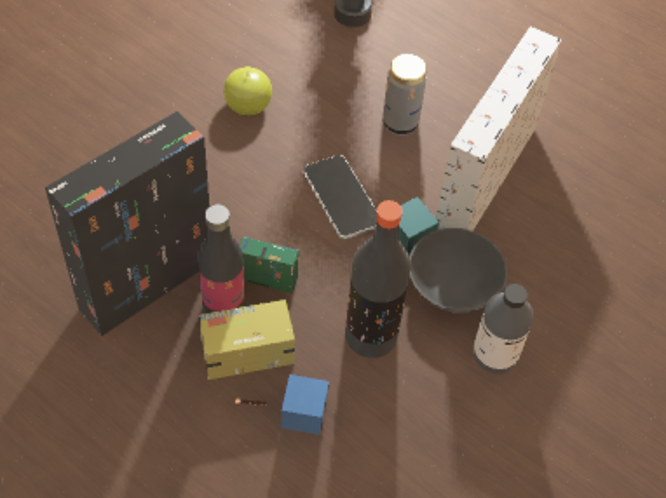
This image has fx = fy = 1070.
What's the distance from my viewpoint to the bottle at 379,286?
137 centimetres

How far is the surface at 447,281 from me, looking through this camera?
160 centimetres

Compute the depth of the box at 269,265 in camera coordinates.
153 centimetres

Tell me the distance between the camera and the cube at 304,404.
142 centimetres

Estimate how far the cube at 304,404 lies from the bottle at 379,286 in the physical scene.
19 centimetres

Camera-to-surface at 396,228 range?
131 centimetres

